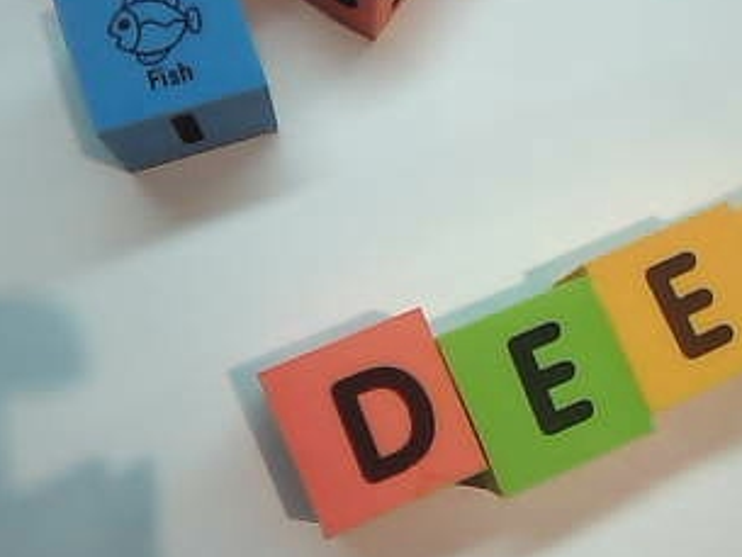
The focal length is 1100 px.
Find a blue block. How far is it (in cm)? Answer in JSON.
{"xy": [149, 13], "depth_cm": 31.8}
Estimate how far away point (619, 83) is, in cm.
38.9
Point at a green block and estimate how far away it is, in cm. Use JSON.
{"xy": [538, 370], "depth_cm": 32.2}
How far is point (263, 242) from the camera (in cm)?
36.4
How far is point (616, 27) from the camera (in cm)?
39.2
